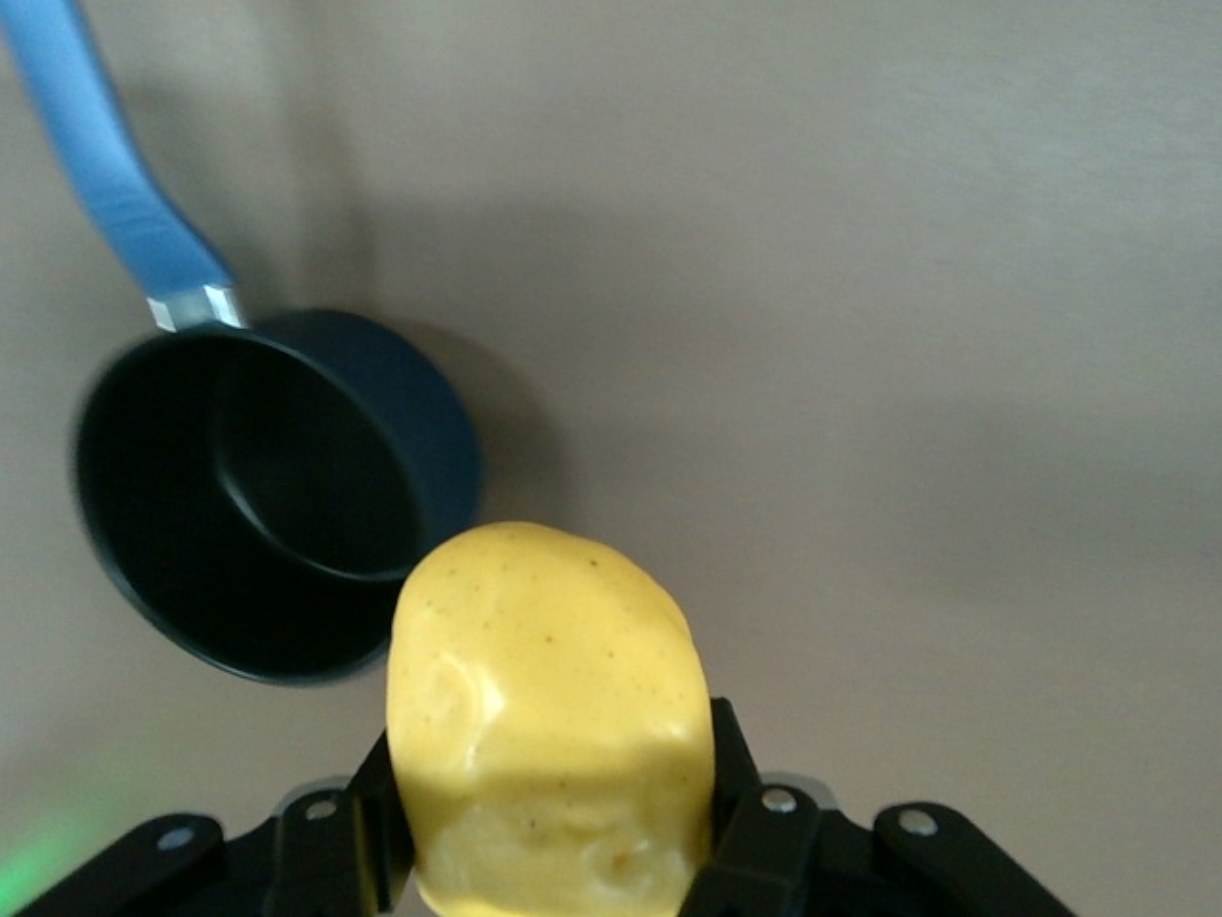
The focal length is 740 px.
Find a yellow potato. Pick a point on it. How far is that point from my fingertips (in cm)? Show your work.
Where the fingertips would meet: pixel (567, 730), depth ≈ 16.4 cm
Yellow potato: pixel (548, 730), depth ≈ 11.4 cm
Ahead = object depth - fingertip depth = 11.4 - 16.4 = -5.0 cm
Right of the fingertips ≈ 0.1 cm
Down from the fingertips ≈ -1.8 cm
Total distance = sqrt(ahead^2 + right^2 + down^2) = sqrt((-5.0)^2 + 0.1^2 + (-1.8)^2) = 5.3 cm
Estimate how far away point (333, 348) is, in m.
0.31
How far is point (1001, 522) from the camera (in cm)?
34.0
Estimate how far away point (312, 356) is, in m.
0.28
